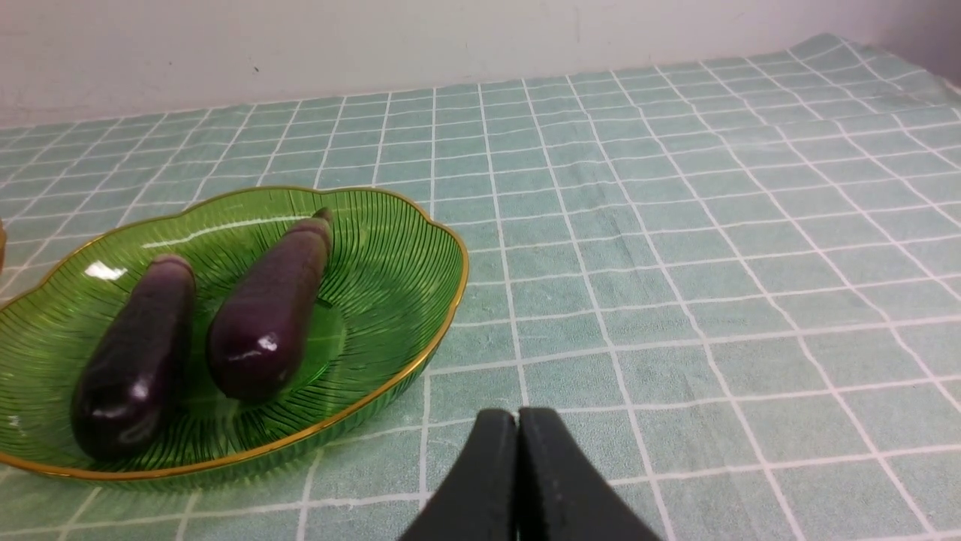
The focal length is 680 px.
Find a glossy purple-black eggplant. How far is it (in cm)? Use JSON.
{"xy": [131, 376], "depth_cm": 31.1}
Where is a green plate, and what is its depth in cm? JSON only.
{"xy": [395, 276], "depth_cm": 42.1}
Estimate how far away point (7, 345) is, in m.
0.350
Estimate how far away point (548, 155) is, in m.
0.578
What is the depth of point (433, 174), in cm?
56.5
